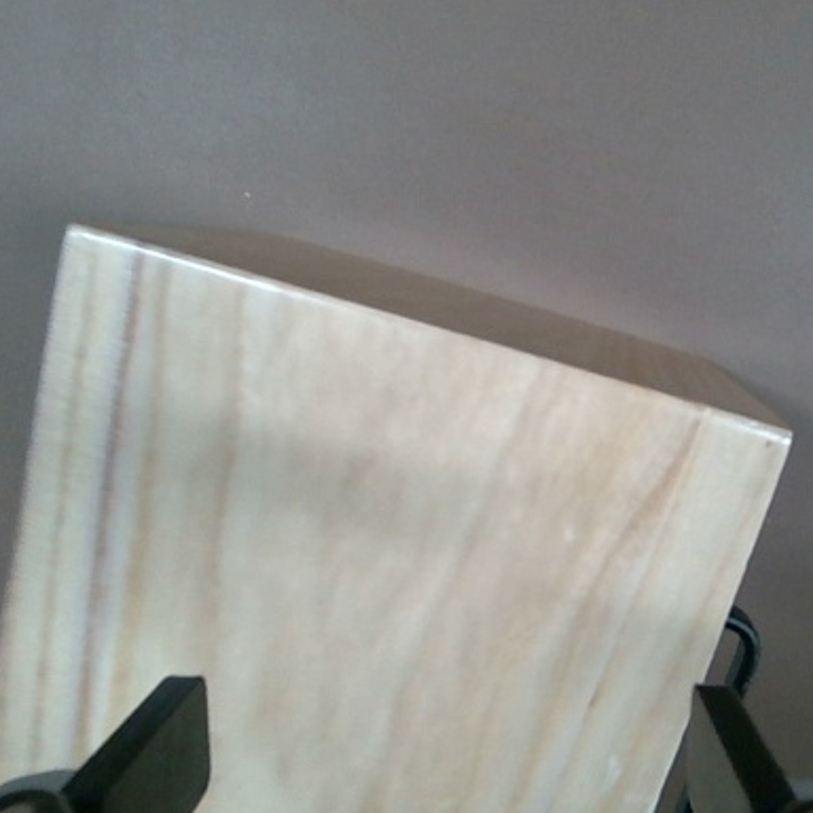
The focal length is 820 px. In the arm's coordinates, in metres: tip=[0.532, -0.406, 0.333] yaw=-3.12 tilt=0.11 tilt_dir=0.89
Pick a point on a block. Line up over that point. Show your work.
Block: at (437, 521)
Spot straight below the gripper: (496, 537)
Offset right in the picture: about -0.021 m
Offset up in the picture: about 0.005 m
Picture right, in the arm's axes = (cos(yaw), sin(yaw)) = (cos(-3.12), sin(-3.12)) = (-1.000, -0.022)
Picture up, in the arm's axes = (-sin(yaw), cos(yaw)) = (0.022, -1.000)
Move = offset right * picture right + offset up * picture up = -0.021 * (-1.000, -0.022) + 0.005 * (0.022, -1.000) = (0.021, -0.005) m
New position = tip + move = (0.532, -0.406) + (0.021, -0.005) = (0.553, -0.411) m
Length of the move = sqrt(0.021^2 + (-0.005)^2) = 0.022 m
Lined up already (within 0.02 m)? 0.022 >= 0.02, so no
